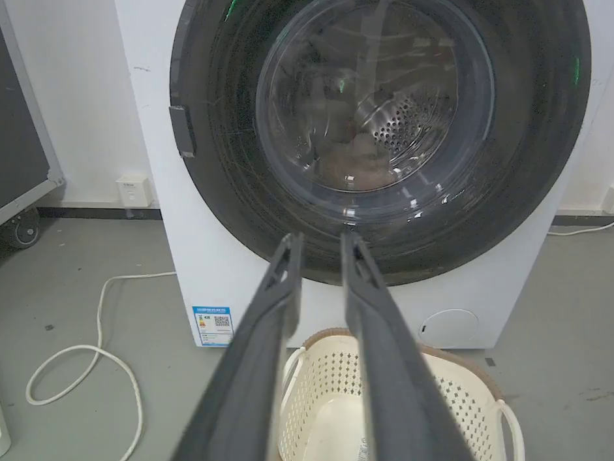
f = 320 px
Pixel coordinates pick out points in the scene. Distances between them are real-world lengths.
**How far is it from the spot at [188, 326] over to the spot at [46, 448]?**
Around 30.0 centimeters, point to point.

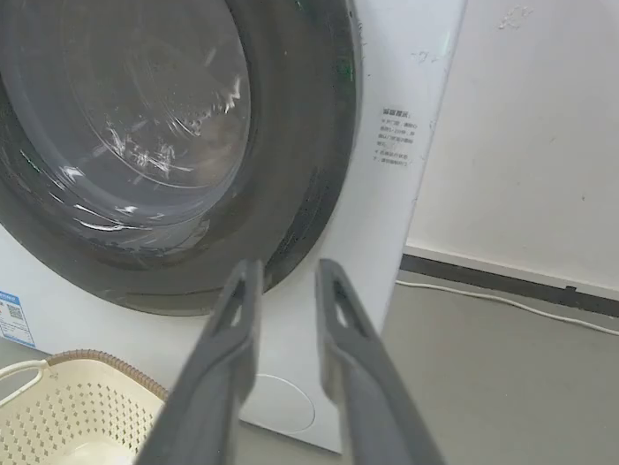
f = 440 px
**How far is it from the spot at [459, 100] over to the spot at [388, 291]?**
Around 55.3 centimeters, point to point.

